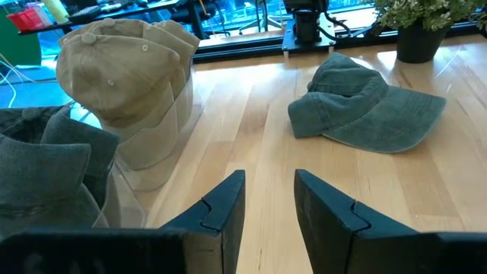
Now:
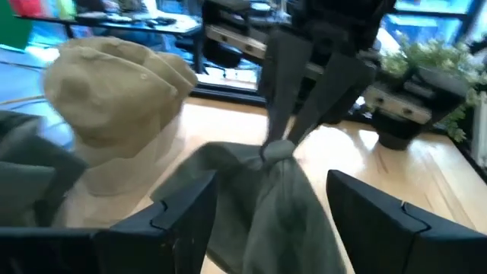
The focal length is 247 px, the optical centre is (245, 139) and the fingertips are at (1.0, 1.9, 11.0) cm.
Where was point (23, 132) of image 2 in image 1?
[56, 118]
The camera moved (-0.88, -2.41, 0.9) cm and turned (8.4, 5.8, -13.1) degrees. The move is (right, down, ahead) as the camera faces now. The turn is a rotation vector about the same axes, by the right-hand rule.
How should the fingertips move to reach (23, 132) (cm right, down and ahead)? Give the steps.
Match in image 1: (56, 118)
Lens distortion: small
Corrected for the turn = (56, 118) rotated by (-8.4, -5.8, 13.1) degrees = (23, 105)
Disparity in y = 105 - 132 = -27 px
Pixels from centre = 105 - 139 = -34 px
Depth = (focal length * move down - pixels from centre * move ahead) / disparity = (247 * (-2.41) - (-34) * 0.9) / (-27) = (-595.27 - (-30.6)) / (-27) = -564.67 / (-27) = 20.9 cm
Right of the camera ~ -19.1 cm
Down from the camera ~ -0.6 cm
Offset = (right, down, depth) - fingertips = (-19.1, -0.6, 20.9) - (1.0, 1.9, 11.0) = (-20.1, -2.5, 9.9) cm
Between the fingers? no
